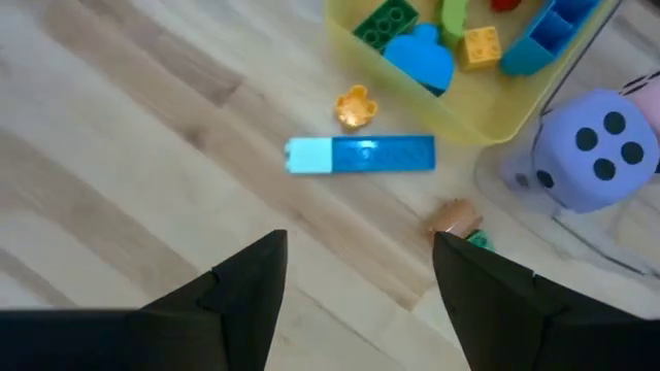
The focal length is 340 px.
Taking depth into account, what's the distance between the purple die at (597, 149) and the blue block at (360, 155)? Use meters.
0.179 m
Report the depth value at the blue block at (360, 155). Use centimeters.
31.0 cm
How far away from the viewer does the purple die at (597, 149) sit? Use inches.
9.4 in
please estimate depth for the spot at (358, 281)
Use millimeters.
313 mm
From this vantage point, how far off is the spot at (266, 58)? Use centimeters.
32.4 cm
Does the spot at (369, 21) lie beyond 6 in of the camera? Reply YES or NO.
YES
